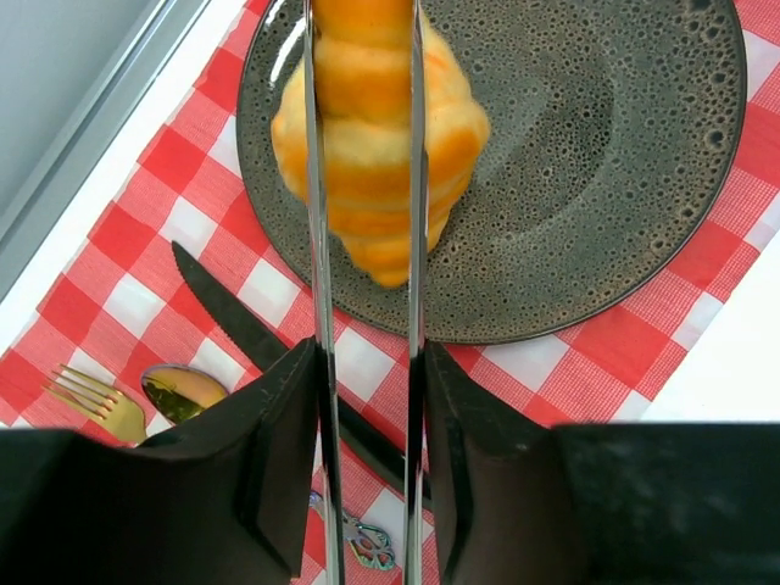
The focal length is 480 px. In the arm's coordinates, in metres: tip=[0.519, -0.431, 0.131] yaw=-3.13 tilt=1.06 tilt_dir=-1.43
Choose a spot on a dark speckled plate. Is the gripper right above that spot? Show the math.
Dark speckled plate: pixel (609, 159)
Where the gripper would land: (422, 360)
Offset right in the picture ~ 0.093 m
Offset up in the picture ~ 0.094 m
Picture right, in the arm's axes = (cos(yaw), sin(yaw)) = (cos(-3.13), sin(-3.13)) = (-1.000, -0.012)
Picture up, in the arm's axes = (-sin(yaw), cos(yaw)) = (0.012, -1.000)
Move = offset right * picture right + offset up * picture up = 0.093 * (-1.000, -0.012) + 0.094 * (0.012, -1.000) = (-0.092, -0.095) m
Target = tip + move = (0.519, -0.431) + (-0.092, -0.095) = (0.427, -0.526) m
Length of the move = sqrt((-0.092)**2 + (-0.095)**2) = 0.132 m
Lined up (within 0.02 m)? 0.132 >= 0.02, so no
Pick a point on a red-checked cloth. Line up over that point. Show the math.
Red-checked cloth: pixel (159, 159)
Where the gripper would land: (422, 360)
Offset right in the picture ~ -0.159 m
Offset up in the picture ~ 0.123 m
Picture right, in the arm's axes = (cos(yaw), sin(yaw)) = (cos(-3.13), sin(-3.13)) = (-1.000, -0.012)
Picture up, in the arm's axes = (-sin(yaw), cos(yaw)) = (0.012, -1.000)
Move = offset right * picture right + offset up * picture up = -0.159 * (-1.000, -0.012) + 0.123 * (0.012, -1.000) = (0.160, -0.121) m
Target = tip + move = (0.519, -0.431) + (0.160, -0.121) = (0.679, -0.552) m
Length of the move = sqrt(0.160**2 + (-0.121)**2) = 0.201 m
Lined up to begin with (within 0.02 m)? 0.201 >= 0.02, so no
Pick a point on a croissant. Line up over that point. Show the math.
Croissant: pixel (366, 207)
Where the gripper would land: (422, 360)
Offset right in the picture ~ -0.008 m
Offset up in the picture ~ 0.054 m
Picture right, in the arm's axes = (cos(yaw), sin(yaw)) = (cos(-3.13), sin(-3.13)) = (-1.000, -0.012)
Picture up, in the arm's axes = (-sin(yaw), cos(yaw)) = (0.012, -1.000)
Move = offset right * picture right + offset up * picture up = -0.008 * (-1.000, -0.012) + 0.054 * (0.012, -1.000) = (0.009, -0.054) m
Target = tip + move = (0.519, -0.431) + (0.009, -0.054) = (0.528, -0.485) m
Length of the move = sqrt(0.009**2 + (-0.054)**2) = 0.055 m
Lined up to begin with (within 0.02 m)? 0.055 >= 0.02, so no
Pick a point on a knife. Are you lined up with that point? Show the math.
Knife: pixel (230, 317)
Where the gripper would land: (422, 360)
Offset right in the picture ~ -0.110 m
Offset up in the picture ~ 0.025 m
Picture right, in the arm's axes = (cos(yaw), sin(yaw)) = (cos(-3.13), sin(-3.13)) = (-1.000, -0.012)
Picture up, in the arm's axes = (-sin(yaw), cos(yaw)) = (0.012, -1.000)
Move = offset right * picture right + offset up * picture up = -0.110 * (-1.000, -0.012) + 0.025 * (0.012, -1.000) = (0.110, -0.024) m
Target = tip + move = (0.519, -0.431) + (0.110, -0.024) = (0.629, -0.455) m
Length of the move = sqrt(0.110**2 + (-0.024)**2) = 0.113 m
Lined up (within 0.02 m)? 0.113 >= 0.02, so no
